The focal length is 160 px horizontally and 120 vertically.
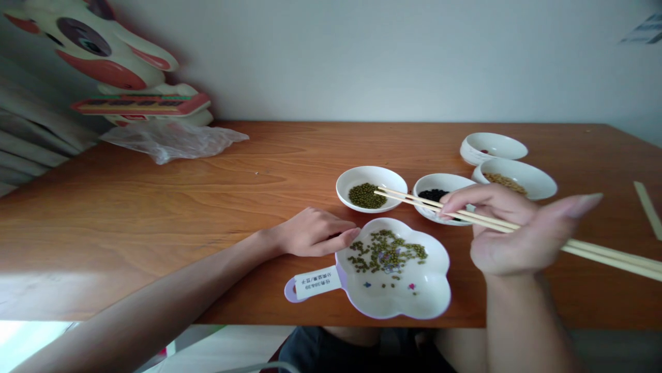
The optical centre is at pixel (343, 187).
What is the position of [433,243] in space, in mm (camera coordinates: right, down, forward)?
(124, 102, 221)

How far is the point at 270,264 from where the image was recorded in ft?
0.75

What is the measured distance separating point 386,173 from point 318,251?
19.8 cm

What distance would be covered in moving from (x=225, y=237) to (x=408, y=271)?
0.29 metres

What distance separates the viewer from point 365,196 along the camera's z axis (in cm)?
30.1

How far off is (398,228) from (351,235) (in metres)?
0.08

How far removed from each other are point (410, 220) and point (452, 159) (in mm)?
241

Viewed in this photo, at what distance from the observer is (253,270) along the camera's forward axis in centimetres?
22.2

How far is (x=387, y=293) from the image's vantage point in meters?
0.20

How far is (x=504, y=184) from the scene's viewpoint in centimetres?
31.2

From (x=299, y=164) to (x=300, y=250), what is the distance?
9.92 inches

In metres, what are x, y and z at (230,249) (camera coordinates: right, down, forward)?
(-0.147, 0.108, 0.209)

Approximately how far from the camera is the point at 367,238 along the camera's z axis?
0.25m

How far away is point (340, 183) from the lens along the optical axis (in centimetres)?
27.8

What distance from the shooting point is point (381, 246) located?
0.24 m

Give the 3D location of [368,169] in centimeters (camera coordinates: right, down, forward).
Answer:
(4.6, -4.4, 29.3)

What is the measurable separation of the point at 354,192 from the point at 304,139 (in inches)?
10.60

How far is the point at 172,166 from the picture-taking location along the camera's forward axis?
0.38 metres
